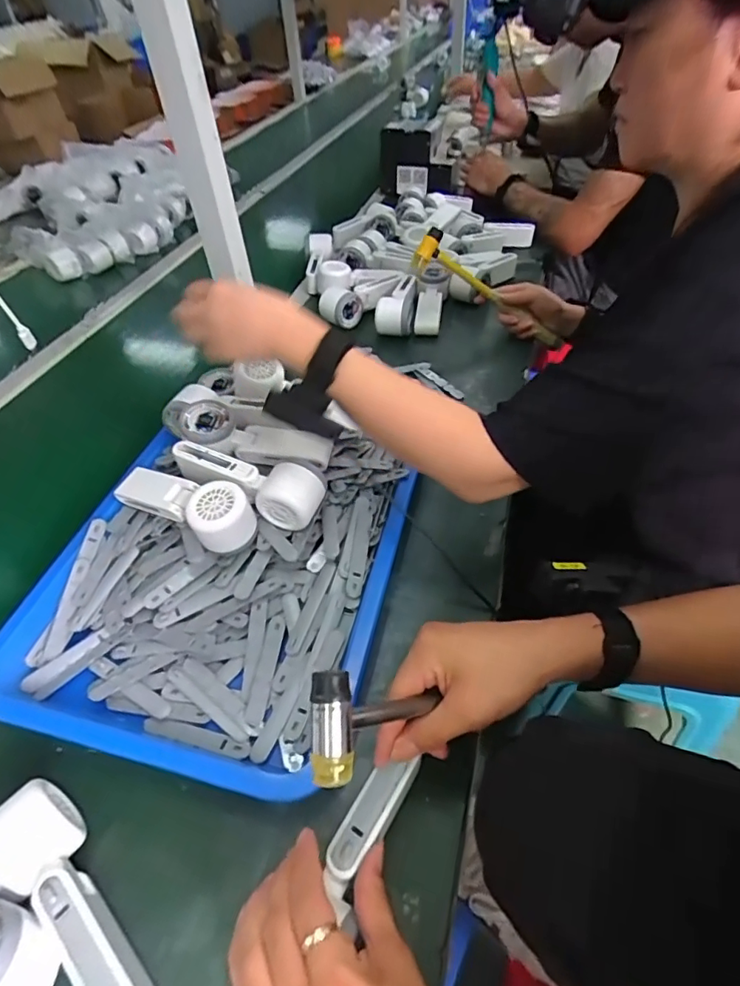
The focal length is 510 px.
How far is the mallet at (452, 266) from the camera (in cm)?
77.7
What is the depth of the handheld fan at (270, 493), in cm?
52.8
